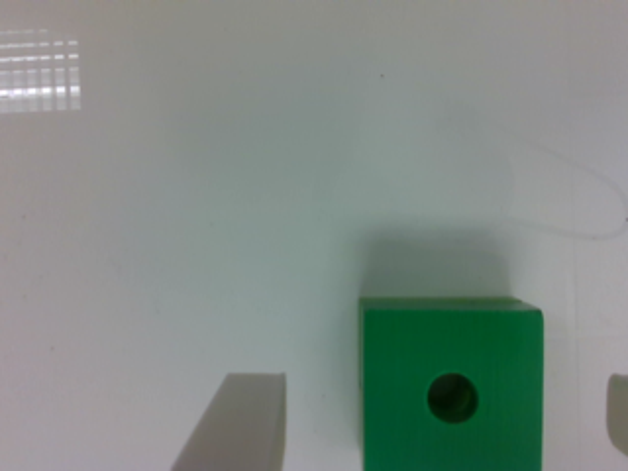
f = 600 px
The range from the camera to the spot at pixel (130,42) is 23 centimeters.
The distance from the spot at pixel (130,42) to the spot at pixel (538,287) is 18 centimeters.
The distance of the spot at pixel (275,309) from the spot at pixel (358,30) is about 11 centimeters.
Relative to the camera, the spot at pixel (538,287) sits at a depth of 23 centimeters.
